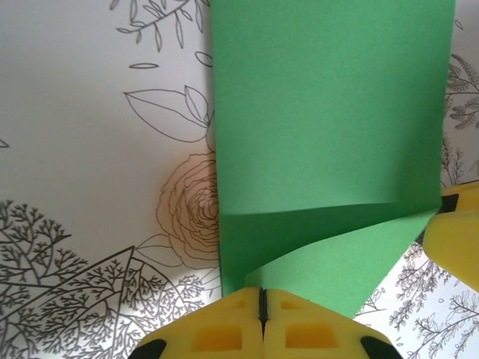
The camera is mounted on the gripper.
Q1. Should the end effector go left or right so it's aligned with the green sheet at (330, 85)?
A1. right

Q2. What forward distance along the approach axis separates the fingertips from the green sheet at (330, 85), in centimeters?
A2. approximately 4.9 centimeters

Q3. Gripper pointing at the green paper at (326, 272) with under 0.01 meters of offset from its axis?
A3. no

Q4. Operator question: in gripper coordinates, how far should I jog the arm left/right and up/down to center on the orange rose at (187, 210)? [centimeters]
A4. 2.5 centimeters to the left, then 2.2 centimeters up

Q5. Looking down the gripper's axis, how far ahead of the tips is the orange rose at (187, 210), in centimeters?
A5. approximately 1.9 centimeters

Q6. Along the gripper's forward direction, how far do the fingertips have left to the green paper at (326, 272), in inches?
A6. approximately 1.2 inches

